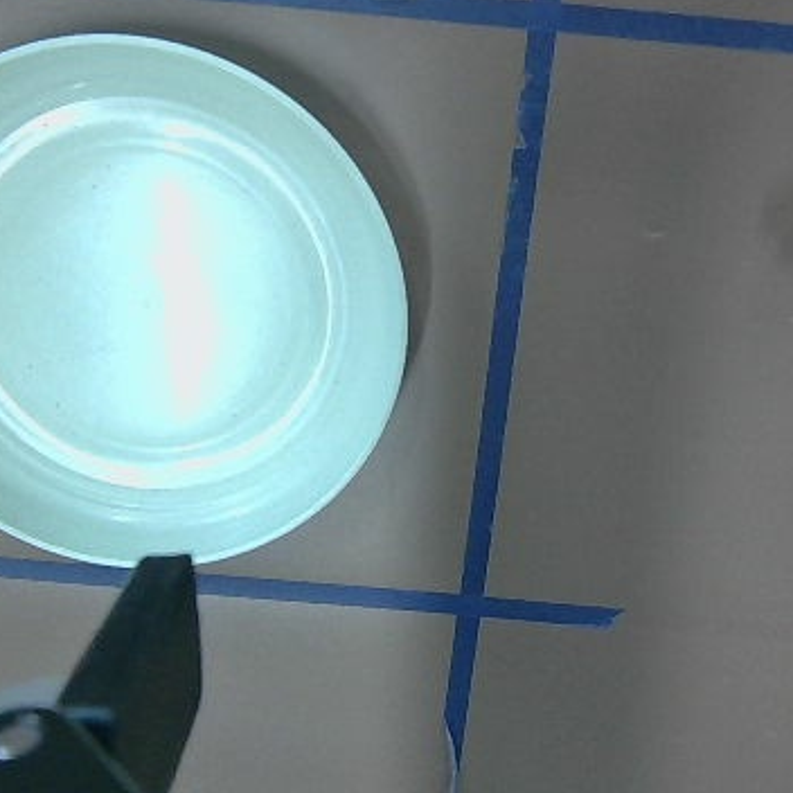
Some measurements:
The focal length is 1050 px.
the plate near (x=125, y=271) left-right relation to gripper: left
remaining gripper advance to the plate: 23 cm
